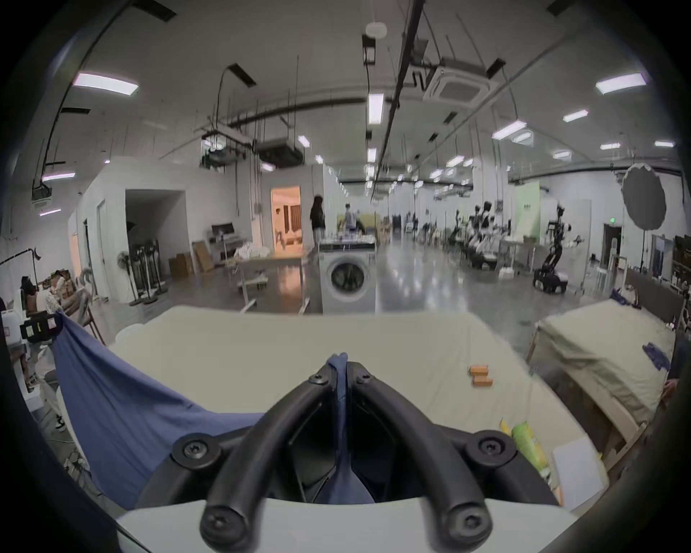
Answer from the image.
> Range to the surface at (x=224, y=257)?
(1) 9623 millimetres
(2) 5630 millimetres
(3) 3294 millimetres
2
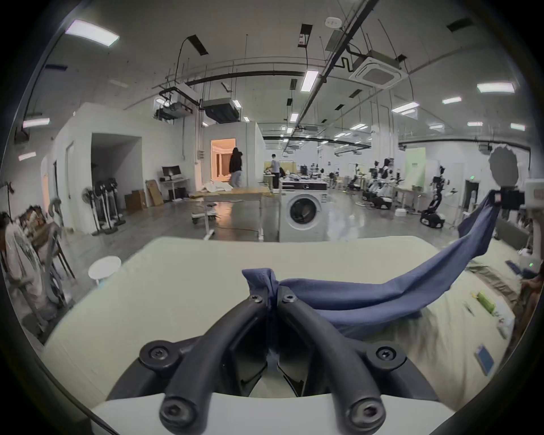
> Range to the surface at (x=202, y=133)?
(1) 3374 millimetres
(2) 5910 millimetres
2
